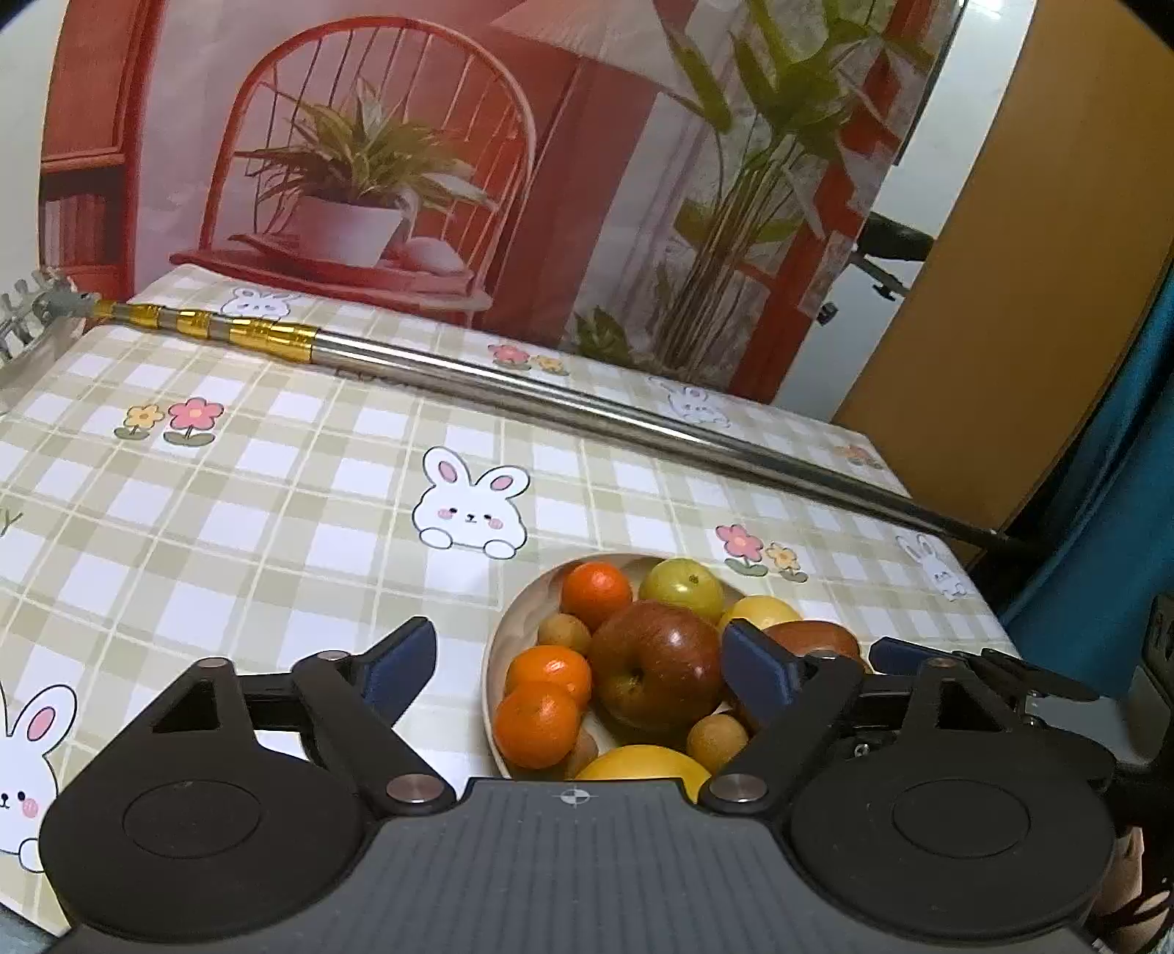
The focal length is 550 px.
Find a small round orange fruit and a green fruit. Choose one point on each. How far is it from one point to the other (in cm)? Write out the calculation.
Small round orange fruit: pixel (536, 720), depth ≈ 19.0 cm
Green fruit: pixel (679, 581), depth ≈ 28.4 cm
Gap across the image ≈ 7.9 cm
Depth gap = 28.4 − 19.0 = 9.4 cm
Total distance = √(gap across the image² + depth gap²) = √(7.9² + 9.4²) = 12.3 cm
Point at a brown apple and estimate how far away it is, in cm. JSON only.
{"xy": [654, 657], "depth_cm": 22.3}
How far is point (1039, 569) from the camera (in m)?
0.566
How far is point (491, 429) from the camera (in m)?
0.406
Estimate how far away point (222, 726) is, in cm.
6.5
